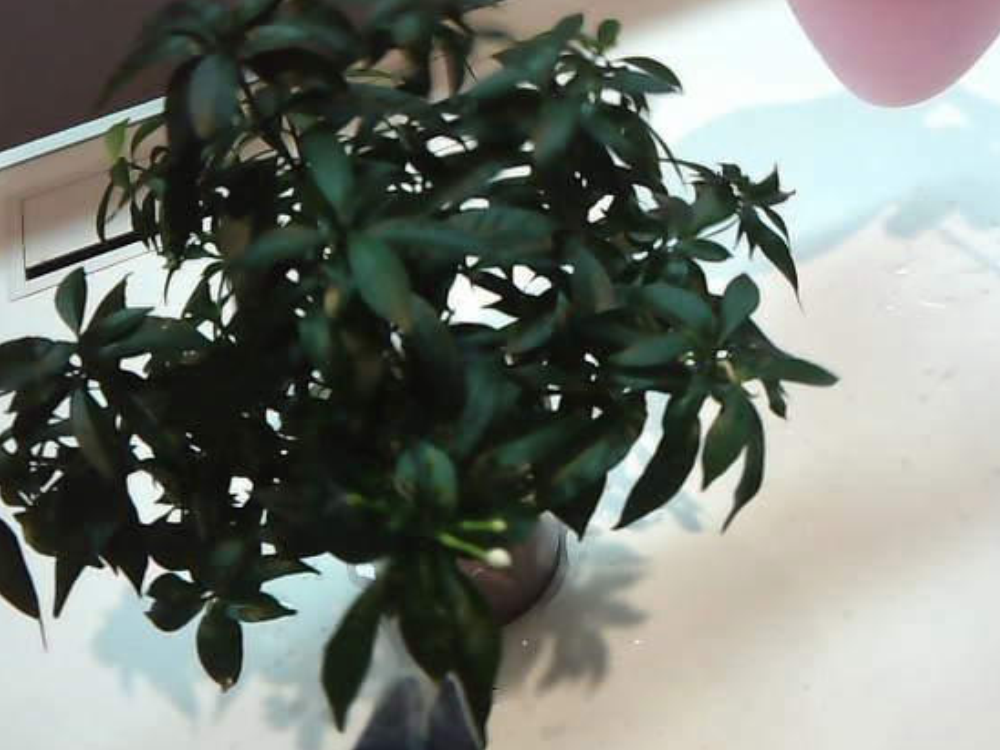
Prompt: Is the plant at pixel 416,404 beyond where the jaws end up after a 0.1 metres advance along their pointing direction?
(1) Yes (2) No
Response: 2

